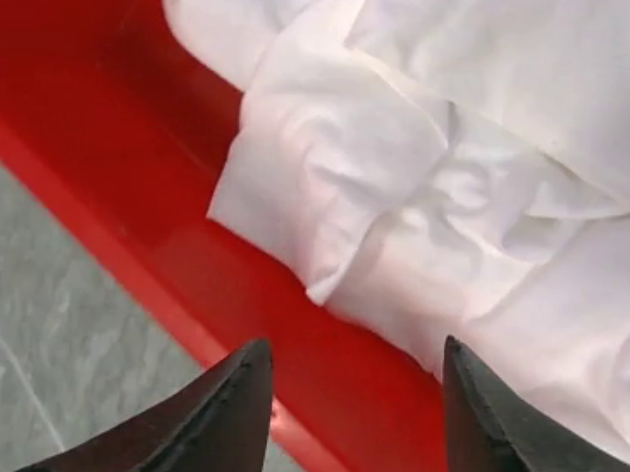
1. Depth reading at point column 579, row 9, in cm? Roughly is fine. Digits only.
21
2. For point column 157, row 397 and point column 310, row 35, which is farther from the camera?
point column 157, row 397
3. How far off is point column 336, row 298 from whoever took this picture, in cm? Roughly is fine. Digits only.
24
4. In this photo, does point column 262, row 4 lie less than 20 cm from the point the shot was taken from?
no
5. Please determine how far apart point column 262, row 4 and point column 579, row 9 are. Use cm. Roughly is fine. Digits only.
11
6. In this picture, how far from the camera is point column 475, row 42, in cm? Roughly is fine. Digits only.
23
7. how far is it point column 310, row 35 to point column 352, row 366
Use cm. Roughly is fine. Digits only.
12
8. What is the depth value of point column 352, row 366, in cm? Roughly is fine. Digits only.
24
